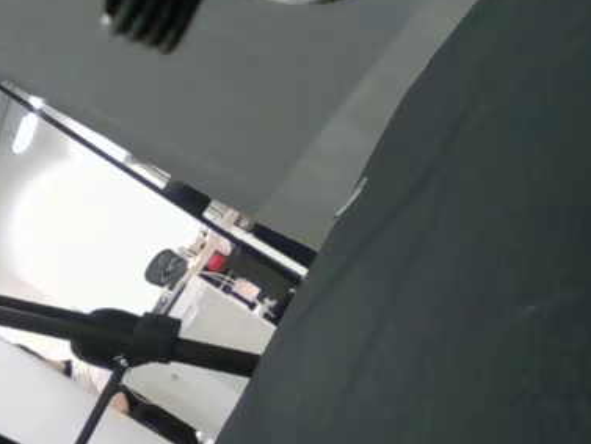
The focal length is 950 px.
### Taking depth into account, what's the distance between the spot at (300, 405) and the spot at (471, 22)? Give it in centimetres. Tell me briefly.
About 40.1 cm.

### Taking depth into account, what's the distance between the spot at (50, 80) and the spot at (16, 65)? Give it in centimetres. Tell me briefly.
About 6.9 cm.

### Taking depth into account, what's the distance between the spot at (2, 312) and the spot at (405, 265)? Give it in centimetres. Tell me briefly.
About 40.2 cm.

